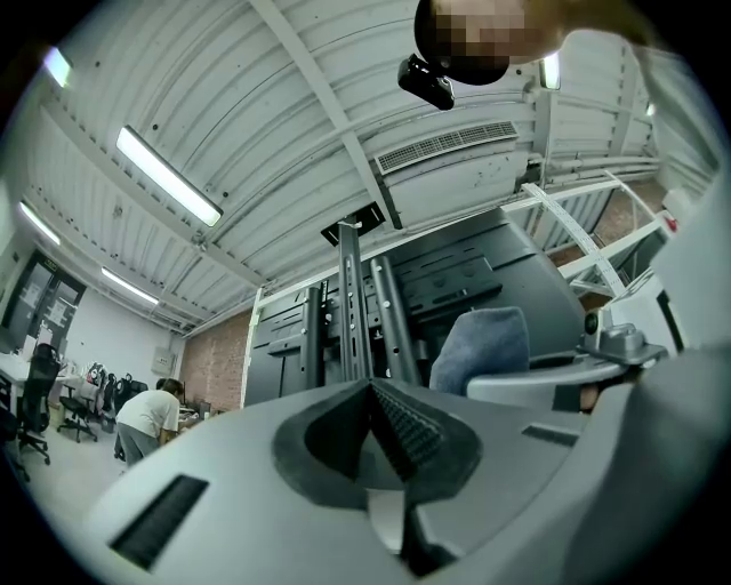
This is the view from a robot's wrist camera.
Out of the spot at <238, 289> and the spot at <482, 205>, closest to the camera is the spot at <482, 205>.
Along the camera's viewing axis, the spot at <206, 299> is 2.67 metres out.
The estimated depth of the spot at <268, 286> from the camera is 2.27 metres.
From the lens, the spot at <327, 192> is about 1.51 metres away.
In this image, the depth of the spot at <278, 206> is roughly 1.54 metres.
The camera sees the spot at <251, 309> at a depth of 2.40 metres.
Between the spot at <278, 206> and the spot at <206, 299>, the distance is 2.71 metres.
The vector from the spot at <268, 286> to the spot at <327, 192> has a length of 1.54 metres.
